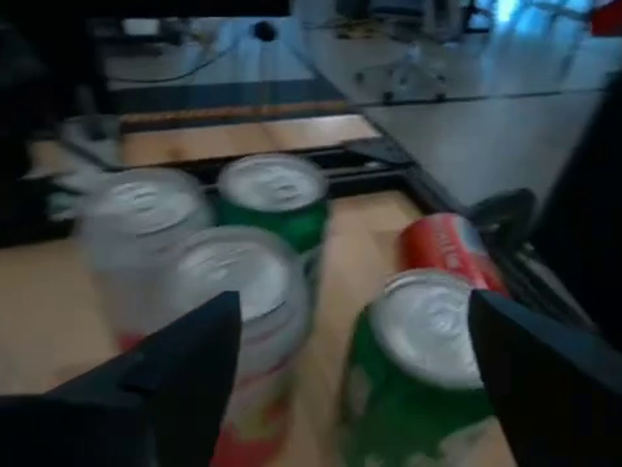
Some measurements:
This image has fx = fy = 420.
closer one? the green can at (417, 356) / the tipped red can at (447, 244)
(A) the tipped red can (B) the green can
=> (B) the green can
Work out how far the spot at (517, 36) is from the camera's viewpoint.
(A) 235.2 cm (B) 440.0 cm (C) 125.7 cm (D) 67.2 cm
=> (B) 440.0 cm
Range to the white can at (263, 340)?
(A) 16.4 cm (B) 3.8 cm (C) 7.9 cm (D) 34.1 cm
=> (A) 16.4 cm
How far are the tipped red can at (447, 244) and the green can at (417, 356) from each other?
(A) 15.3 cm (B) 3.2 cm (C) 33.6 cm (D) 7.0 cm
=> (A) 15.3 cm
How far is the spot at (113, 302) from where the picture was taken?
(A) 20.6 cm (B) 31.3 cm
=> (A) 20.6 cm
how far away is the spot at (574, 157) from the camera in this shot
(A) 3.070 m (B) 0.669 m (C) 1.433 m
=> (C) 1.433 m
